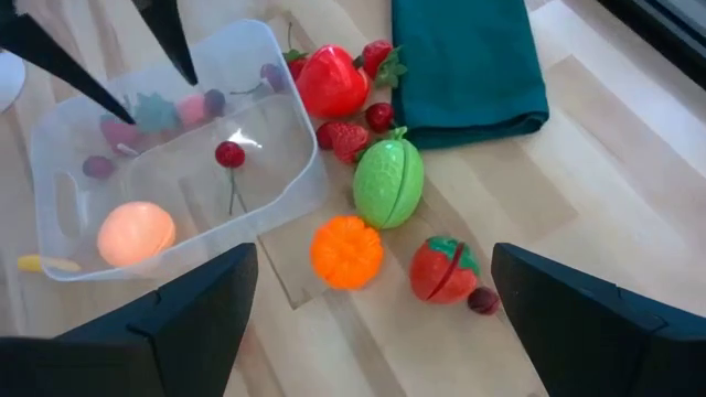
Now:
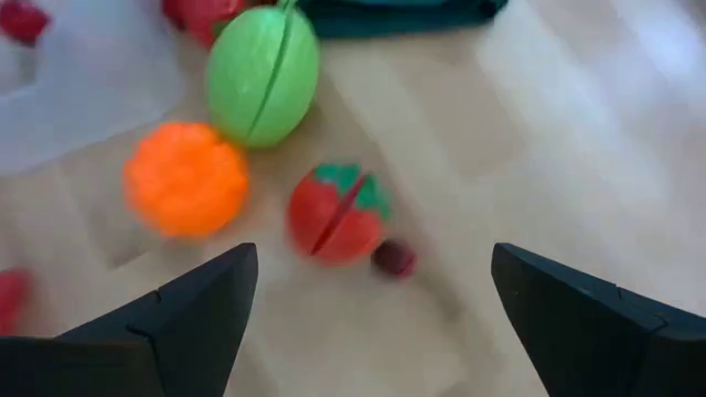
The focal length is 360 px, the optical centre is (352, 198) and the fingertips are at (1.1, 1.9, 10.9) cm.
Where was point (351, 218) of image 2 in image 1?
[456, 274]
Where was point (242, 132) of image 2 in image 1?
[382, 220]
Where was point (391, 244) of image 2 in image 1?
[479, 291]
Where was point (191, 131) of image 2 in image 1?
[351, 221]
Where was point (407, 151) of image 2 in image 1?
[486, 225]
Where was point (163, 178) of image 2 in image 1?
[337, 252]
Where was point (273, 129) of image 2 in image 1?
[400, 216]
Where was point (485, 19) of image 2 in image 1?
[534, 130]
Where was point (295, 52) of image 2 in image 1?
[412, 169]
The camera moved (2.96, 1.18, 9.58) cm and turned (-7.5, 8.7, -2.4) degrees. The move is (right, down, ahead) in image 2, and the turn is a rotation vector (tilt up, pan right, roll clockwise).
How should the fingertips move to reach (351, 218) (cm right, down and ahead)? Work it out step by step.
Same point in image 1: (456, 274)
Lens distortion: small
Without the rotation = (456, 274) rotated by (7.5, -8.7, 2.4) degrees = (395, 227)
Shift in x = 395 − 351 = 44 px
Pixels from centre = 395 − 352 = 43 px
Depth = (focal length × move right − pixels from centre × move ahead) ÷ shift = (360 × 2.96 − 43 × 9.58) ÷ 44 = (1065.6 − 411.94) ÷ 44 = 653.66 ÷ 44 = 14.9 cm
Right of the camera = (x − centre x) × depth ÷ focal length = (351 − 352) × 14.9 ÷ 360 = 0.0 cm
Down from the camera = (y − centre y) × depth ÷ focal length = (218 − 198) × 14.9 ÷ 360 = 0.8 cm
From the fingertips = (right, down, depth) − fingertips = (0.0, 0.8, 14.9) − (1.1, 1.9, 10.9) = (-1.1, -1.1, 4.0) cm
If I closed now, would that point be between the fingertips? no
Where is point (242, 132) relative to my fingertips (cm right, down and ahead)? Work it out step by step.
Same point in image 1: (382, 220)
Lens distortion: small
Without the rotation = (382, 220) rotated by (7.5, -8.7, 2.4) degrees = (327, 173)
Shift in x = 327 − 242 = 85 px
Pixels from centre = 327 − 352 = -25 px
Depth = (focal length × move right − pixels from centre × move ahead) ÷ shift = (360 × 2.96 − (-25) × 9.58) ÷ 85 = (1065.6 − (-239.5)) ÷ 85 = 1305.1 ÷ 85 = 15.4 cm
Right of the camera = (x − centre x) × depth ÷ focal length = (242 − 352) × 15.4 ÷ 360 = -4.7 cm
Down from the camera = (y − centre y) × depth ÷ focal length = (132 − 198) × 15.4 ÷ 360 = -2.8 cm
From the fingertips = (right, down, depth) − fingertips = (-4.7, -2.8, 15.4) − (1.1, 1.9, 10.9) = (-5.8, -4.7, 4.5) cm
If I closed now, would that point be between the fingertips? no
